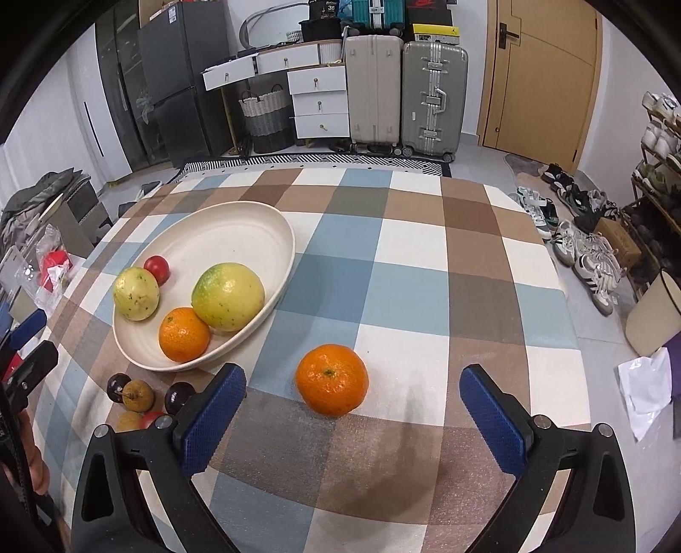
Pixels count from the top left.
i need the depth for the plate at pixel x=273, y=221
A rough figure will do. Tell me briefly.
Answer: Maybe 282 mm.
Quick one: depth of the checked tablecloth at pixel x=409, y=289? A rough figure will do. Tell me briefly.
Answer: About 238 mm from the camera.
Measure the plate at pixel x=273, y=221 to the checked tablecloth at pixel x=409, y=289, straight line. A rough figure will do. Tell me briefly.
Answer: Close to 169 mm.
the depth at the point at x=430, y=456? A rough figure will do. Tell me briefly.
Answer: Close to 149 mm.
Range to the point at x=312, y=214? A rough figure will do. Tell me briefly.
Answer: 319 mm or so.
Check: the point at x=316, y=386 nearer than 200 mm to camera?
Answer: Yes.
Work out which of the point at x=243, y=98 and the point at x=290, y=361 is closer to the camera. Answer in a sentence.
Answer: That's the point at x=290, y=361.
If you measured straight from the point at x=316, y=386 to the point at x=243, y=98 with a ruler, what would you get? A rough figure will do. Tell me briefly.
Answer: Roughly 2349 mm in a straight line.
